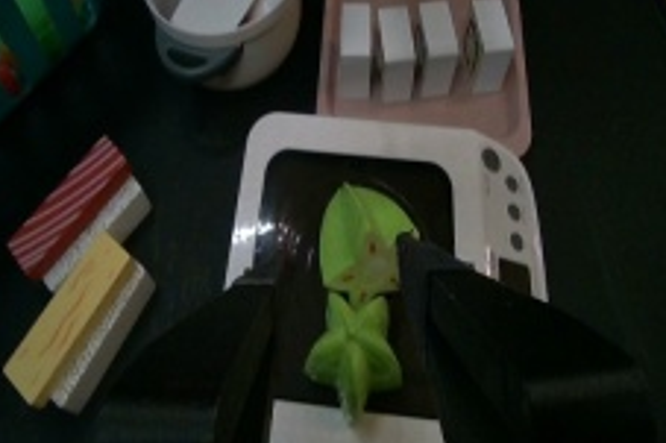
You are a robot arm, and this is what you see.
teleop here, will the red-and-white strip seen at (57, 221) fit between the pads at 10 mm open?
no
